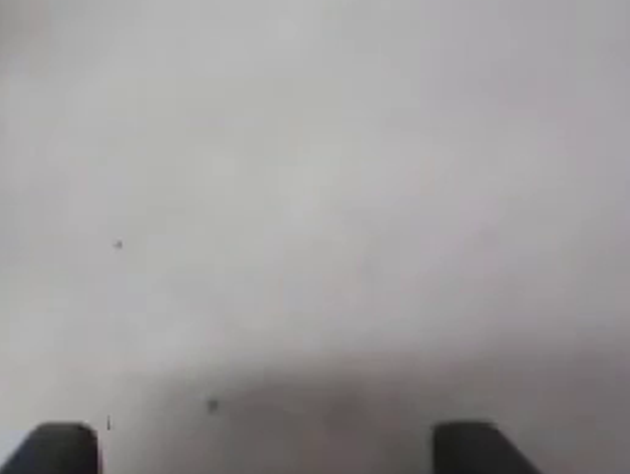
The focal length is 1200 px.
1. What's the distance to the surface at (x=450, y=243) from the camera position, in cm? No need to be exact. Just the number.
13
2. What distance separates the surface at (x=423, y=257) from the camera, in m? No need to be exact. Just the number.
0.13
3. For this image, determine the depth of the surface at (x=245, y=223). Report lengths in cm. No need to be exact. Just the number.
13
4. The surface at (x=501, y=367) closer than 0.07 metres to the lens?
No
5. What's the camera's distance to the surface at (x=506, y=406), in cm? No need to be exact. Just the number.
13
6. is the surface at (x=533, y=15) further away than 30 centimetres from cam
No
